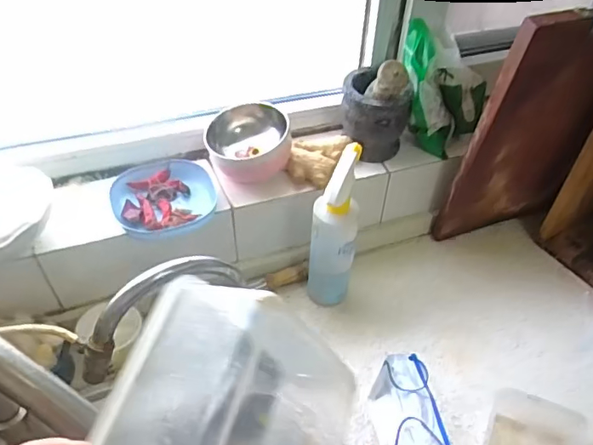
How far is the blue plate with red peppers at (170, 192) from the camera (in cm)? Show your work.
Opposite edges: (109, 197), (217, 197)
Physical size ≈ 14.9 cm
Size in pixels = 217 - 109 = 108 px
Focal length ≈ 520 px
Distance from the camera = focal length · physical size / size in pixels = 520 · 14.9 / 108 = 71.7 cm
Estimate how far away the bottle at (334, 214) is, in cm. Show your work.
Opposite edges: (346, 146), (334, 305)
Physical size ≈ 23.2 cm
Size in pixels = √((346 - 334)² + (305 - 146)²) = 159 px
Distance from the camera = focal length · physical size / size in pixels = 520 · 23.2 / 159 = 75.9 cm
